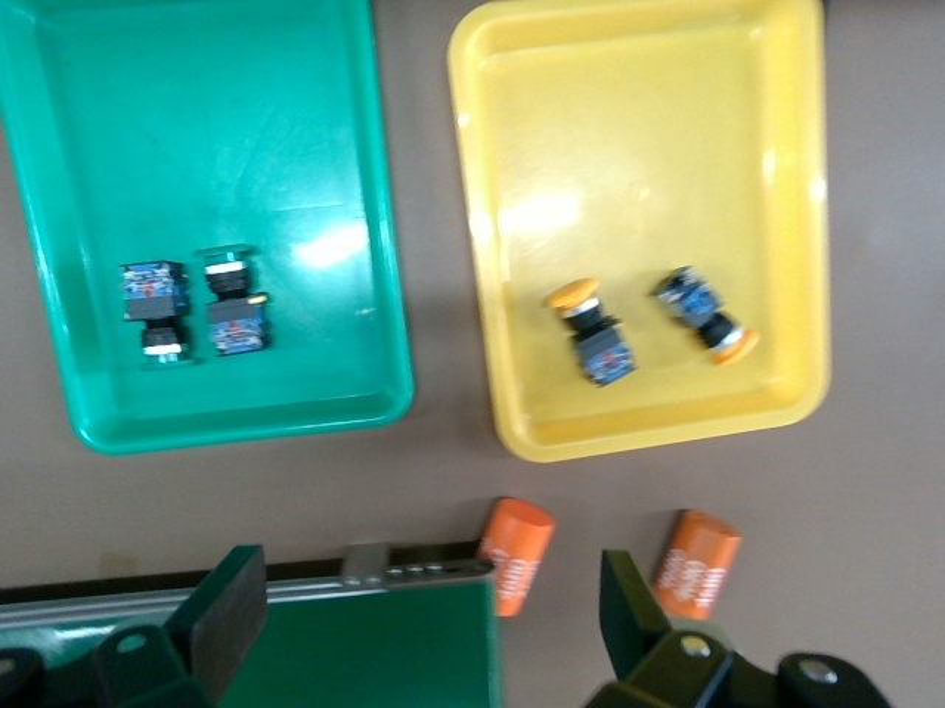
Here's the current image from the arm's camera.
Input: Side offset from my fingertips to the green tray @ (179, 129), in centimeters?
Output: Something like 20.4 centimeters to the left.
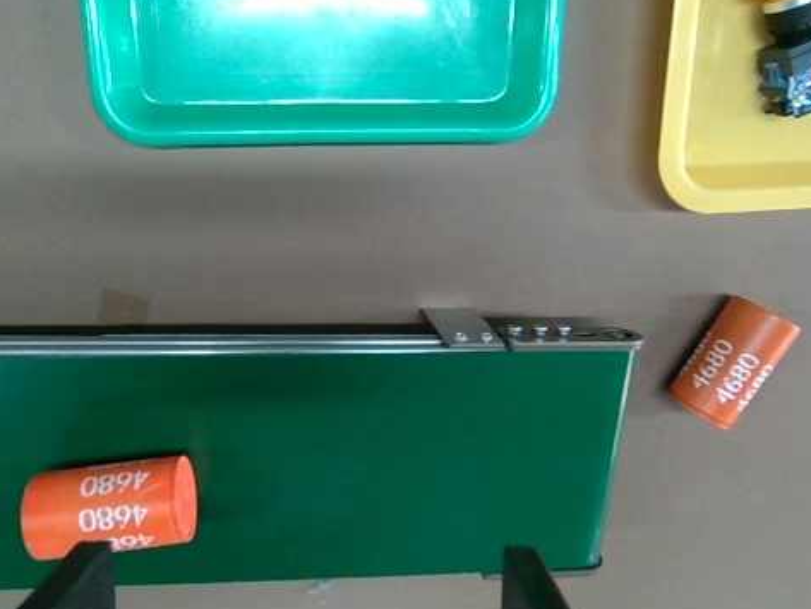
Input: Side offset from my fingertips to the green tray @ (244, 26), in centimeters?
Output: Something like 4.9 centimeters to the left.
